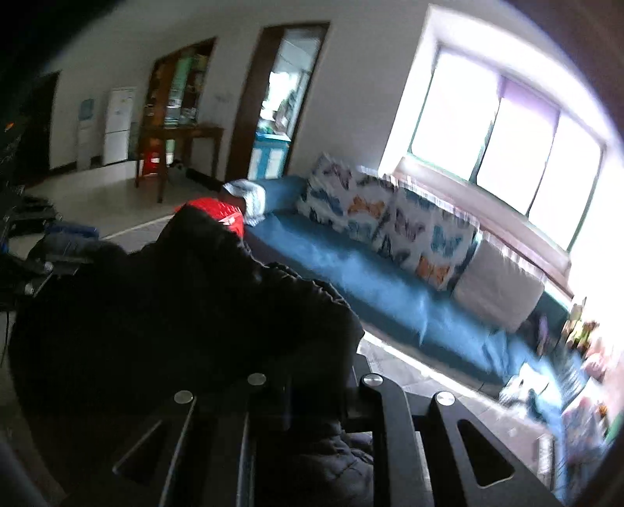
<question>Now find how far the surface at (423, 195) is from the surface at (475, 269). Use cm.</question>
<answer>52.5 cm.</answer>
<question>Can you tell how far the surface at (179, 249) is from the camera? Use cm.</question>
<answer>15.3 cm.</answer>
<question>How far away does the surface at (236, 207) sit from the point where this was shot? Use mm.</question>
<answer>1009 mm.</answer>
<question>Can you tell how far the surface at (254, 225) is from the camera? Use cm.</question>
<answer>117.9 cm.</answer>
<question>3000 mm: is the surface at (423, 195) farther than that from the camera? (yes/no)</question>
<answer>No.</answer>
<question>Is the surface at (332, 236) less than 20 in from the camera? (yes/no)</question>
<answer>No.</answer>
